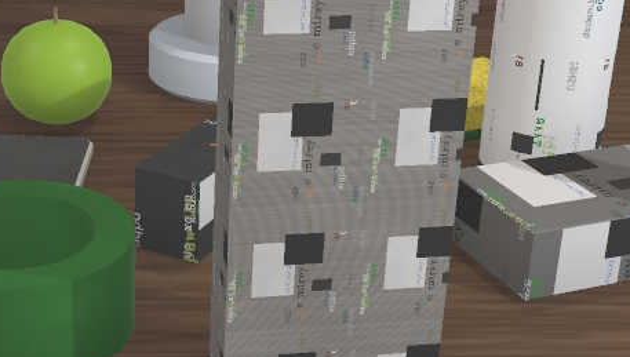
Question: The point at (192, 4) — depth?
Answer: 34.2 inches

Question: ok so the point at (243, 167) and the jar seen at (554, 36), which one is further away from the camera in this shot
Answer: the jar seen at (554, 36)

Question: How far into the scene is the box seen at (616, 214), counting from the camera?
Answer: 25.4 inches

Question: Determine the distance from the box seen at (616, 214) to the jar seen at (554, 36).
Answer: 4.9 inches

Question: From this vantage point, how far off is the point at (11, 127)?
Answer: 31.6 inches

Question: What's the depth to the point at (197, 177)?
Answer: 25.0 inches

